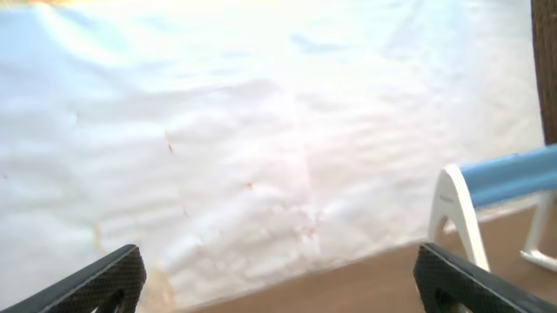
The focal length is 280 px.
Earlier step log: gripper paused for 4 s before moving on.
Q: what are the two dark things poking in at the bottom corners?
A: They look like the gripper's own fingers.
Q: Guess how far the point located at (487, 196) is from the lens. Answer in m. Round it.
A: 0.46m
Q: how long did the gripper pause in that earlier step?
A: 4 s
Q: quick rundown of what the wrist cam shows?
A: A blurry view of a pale, wrinkled sheet-like backdrop behind a brown surface, with a blue and white object on the right and two dark gripper fingers at the bottom.
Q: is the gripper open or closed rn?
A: It's open, with the two dark fingers well apart.
